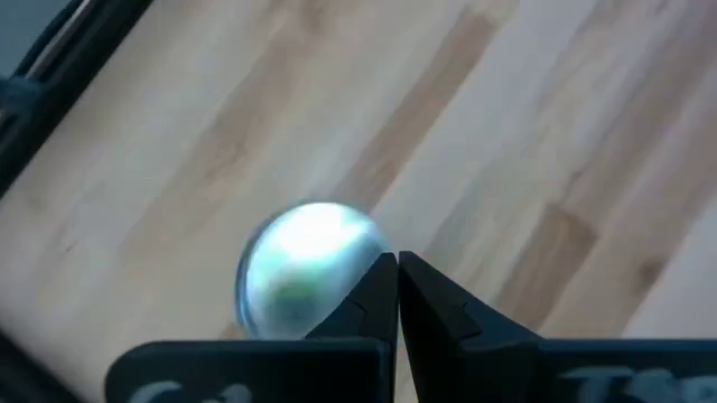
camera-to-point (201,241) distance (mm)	251
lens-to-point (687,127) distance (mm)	241
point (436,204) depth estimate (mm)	245
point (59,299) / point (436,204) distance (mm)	271
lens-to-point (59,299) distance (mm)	253
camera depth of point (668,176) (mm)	238
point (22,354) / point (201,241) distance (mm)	146
